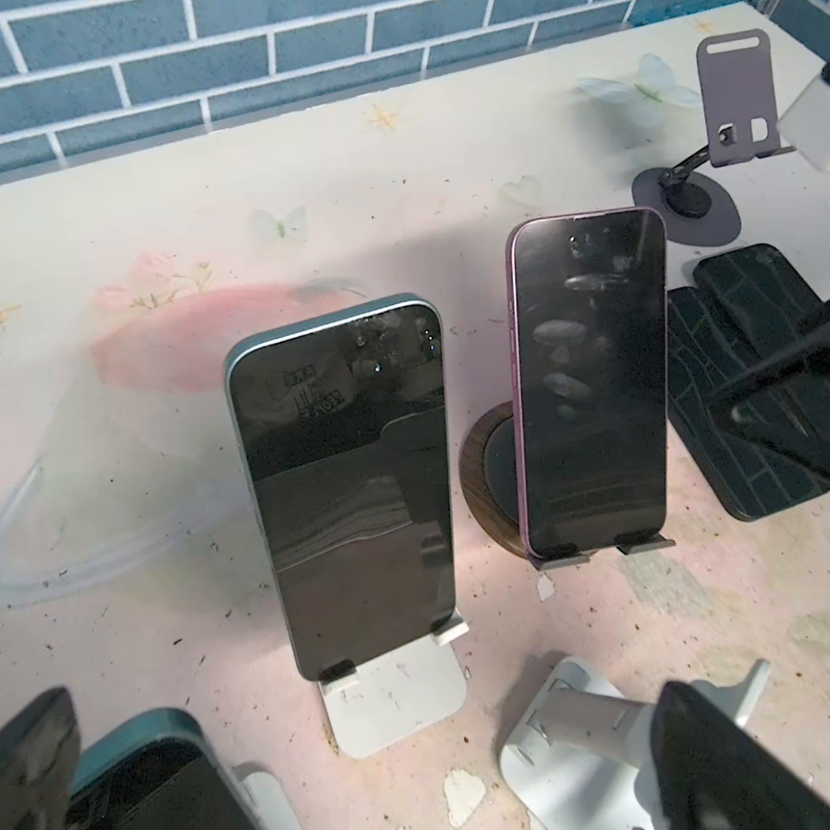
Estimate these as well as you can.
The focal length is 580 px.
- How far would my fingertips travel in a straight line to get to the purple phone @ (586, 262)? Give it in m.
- Approximately 0.20m.
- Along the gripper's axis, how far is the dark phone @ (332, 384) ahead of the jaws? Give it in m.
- Still 0.09m.
